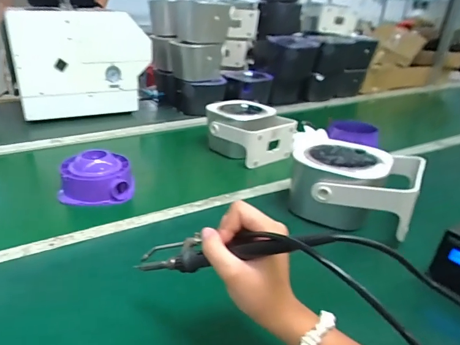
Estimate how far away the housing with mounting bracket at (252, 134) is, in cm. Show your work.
Edges: (207, 123), (298, 123)
Real size ≈ 21.8 cm
Apparent size = 298 - 207 = 91 px
Focal length ≈ 360 px
Depth = focal length * real size / apparent size = 360 * 21.8 / 91 = 86.2 cm
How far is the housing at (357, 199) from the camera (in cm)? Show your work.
Edges: (289, 197), (418, 197)
Real size ≈ 21.4 cm
Apparent size = 418 - 289 = 129 px
Depth = focal length * real size / apparent size = 360 * 21.4 / 129 = 59.7 cm
